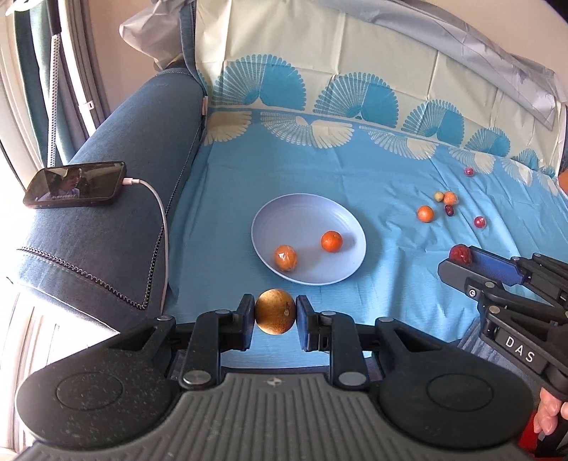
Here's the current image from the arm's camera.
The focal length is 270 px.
(1) If a flash went off at the camera, which object would its light reach last, the round brown fruit located at column 275, row 316 or the phone?
Solution: the phone
(2) Trimming the image from the bottom edge upward, which of the round brown fruit located at column 275, row 316 or the phone stays visible longer?
Solution: the phone
(3) Suppose someone exchanges the positions of the round brown fruit located at column 275, row 316 and the phone; where would the round brown fruit located at column 275, row 316 sit relative to the phone in the photo, left or right?
Solution: left
(4) In the camera's view, which way would the phone need to slide to line up with the round brown fruit located at column 275, row 316: right or left?
Solution: right
